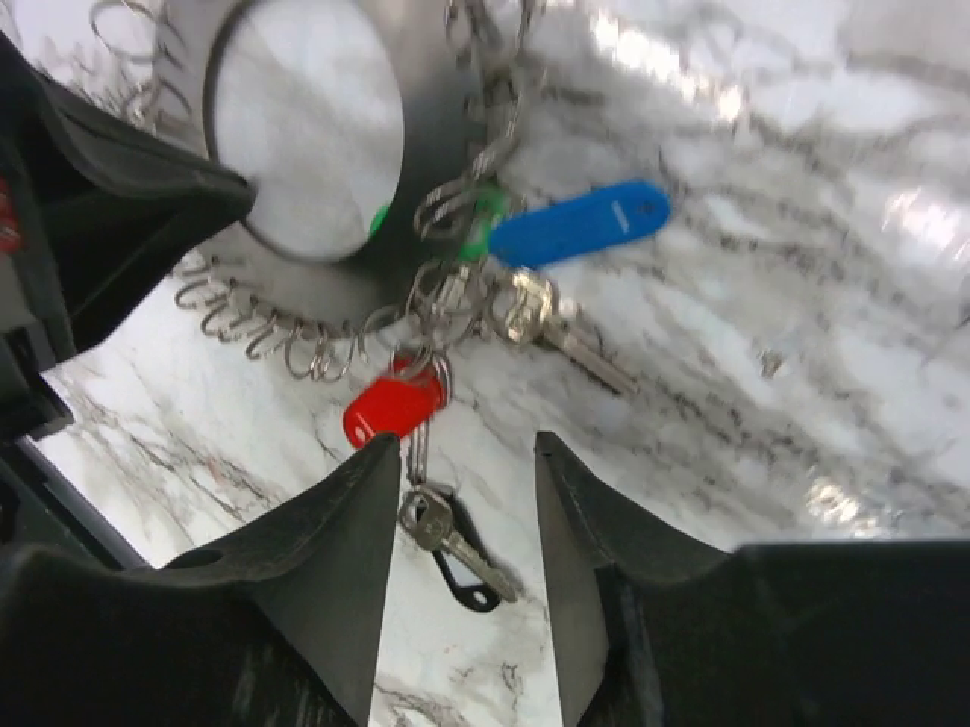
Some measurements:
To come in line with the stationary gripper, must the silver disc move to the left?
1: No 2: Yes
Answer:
1: No
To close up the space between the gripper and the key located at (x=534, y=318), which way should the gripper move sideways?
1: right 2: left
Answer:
1: right
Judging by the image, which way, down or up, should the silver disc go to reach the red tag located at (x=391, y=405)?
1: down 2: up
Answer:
1: down
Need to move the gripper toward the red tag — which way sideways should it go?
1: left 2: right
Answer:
1: left
